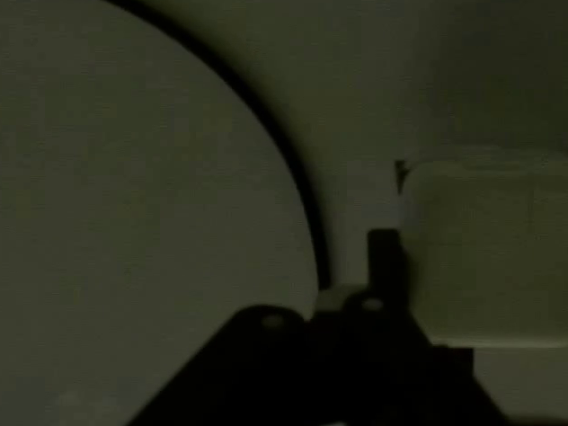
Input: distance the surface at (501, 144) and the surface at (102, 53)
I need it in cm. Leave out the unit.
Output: 11.0
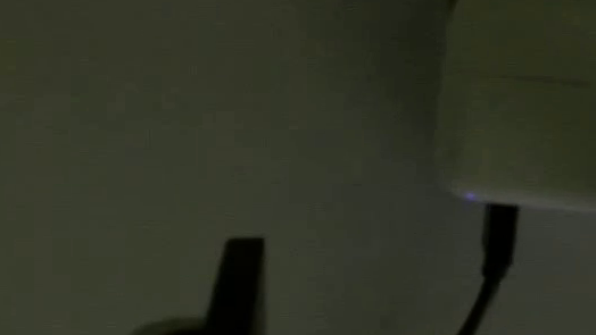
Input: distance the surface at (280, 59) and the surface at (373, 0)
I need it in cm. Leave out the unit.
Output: 2.5
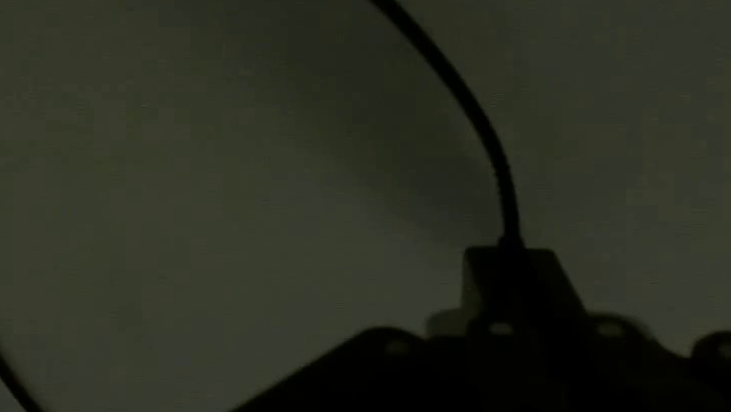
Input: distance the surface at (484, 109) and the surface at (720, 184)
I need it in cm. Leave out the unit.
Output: 5.5
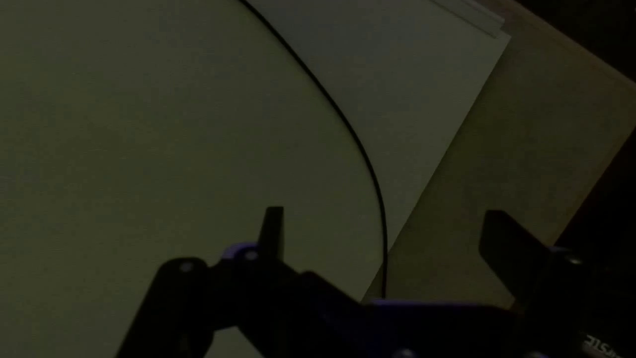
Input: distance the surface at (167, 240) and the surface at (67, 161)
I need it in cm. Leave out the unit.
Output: 11.5
